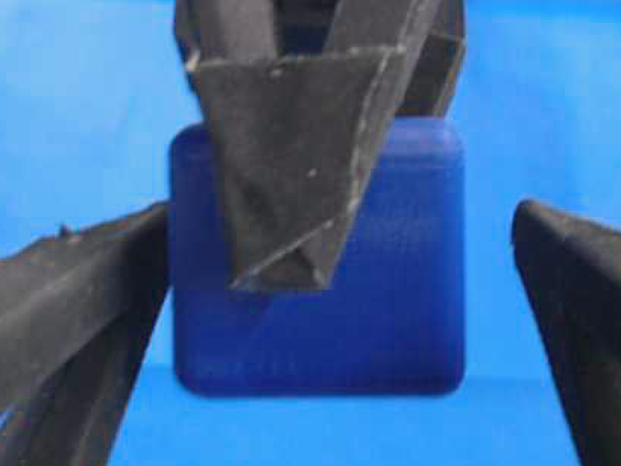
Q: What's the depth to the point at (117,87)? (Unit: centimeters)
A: 54.7 centimeters.
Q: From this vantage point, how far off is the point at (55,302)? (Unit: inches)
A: 4.6 inches.
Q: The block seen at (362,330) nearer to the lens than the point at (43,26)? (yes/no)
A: Yes.
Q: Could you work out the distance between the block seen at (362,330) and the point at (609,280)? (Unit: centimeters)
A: 3.1 centimeters.
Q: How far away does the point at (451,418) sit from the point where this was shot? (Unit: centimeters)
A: 42.9 centimeters.
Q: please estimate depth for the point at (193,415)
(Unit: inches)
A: 16.8 inches.
